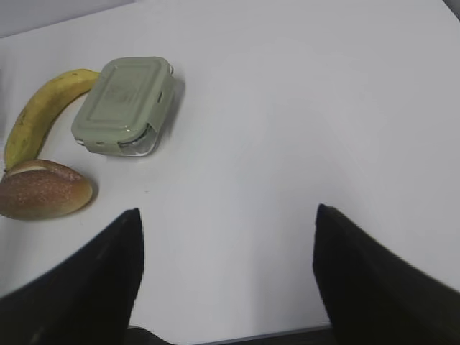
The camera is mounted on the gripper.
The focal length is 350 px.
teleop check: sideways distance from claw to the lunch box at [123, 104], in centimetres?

11.9 centimetres to the left.

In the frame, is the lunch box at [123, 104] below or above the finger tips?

Above.

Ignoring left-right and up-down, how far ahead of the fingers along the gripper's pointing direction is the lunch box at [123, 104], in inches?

12.3 inches.

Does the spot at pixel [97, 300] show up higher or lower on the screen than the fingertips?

Lower.

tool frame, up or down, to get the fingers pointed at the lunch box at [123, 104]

Down.

